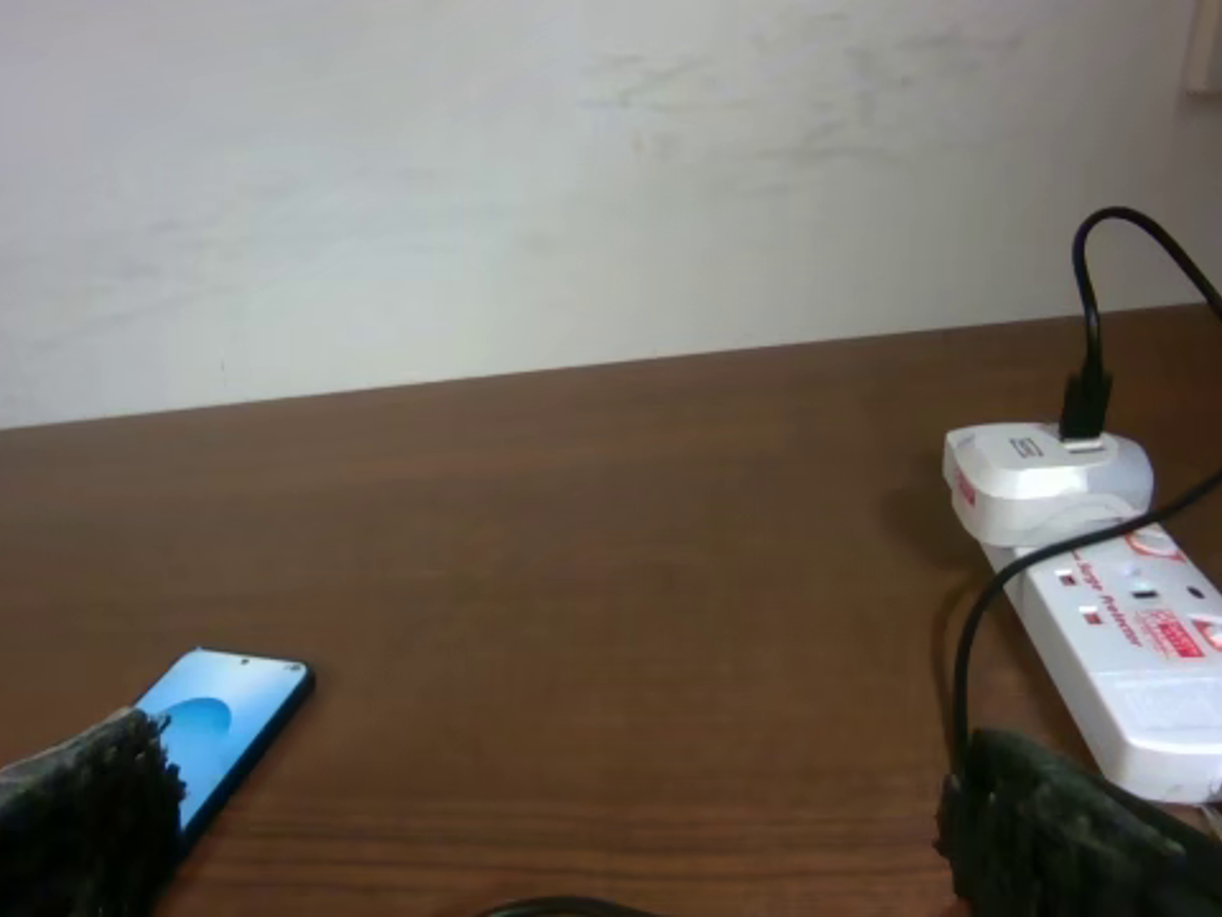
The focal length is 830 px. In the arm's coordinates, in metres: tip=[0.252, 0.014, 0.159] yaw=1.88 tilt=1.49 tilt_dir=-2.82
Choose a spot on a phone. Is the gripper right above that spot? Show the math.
Phone: at (227, 696)
Spot straight below the gripper: below the picture
Offset right in the picture: about -0.176 m
Offset up in the picture: about 0.194 m
Picture right, in the arm's axes = (cos(yaw), sin(yaw)) = (cos(1.88), sin(1.88)) = (-0.304, 0.953)
Picture up, in the arm's axes = (-sin(yaw), cos(yaw)) = (-0.953, -0.304)
Move = offset right * picture right + offset up * picture up = -0.176 * (-0.304, 0.953) + 0.194 * (-0.953, -0.304) = (-0.131, -0.227) m
Goal = tip + move = (0.252, 0.014) + (-0.131, -0.227) = (0.121, -0.213) m
Length of the move = sqrt((-0.131)^2 + (-0.227)^2) = 0.262 m
Lined up (within 0.02 m)? 0.262 >= 0.02, so no
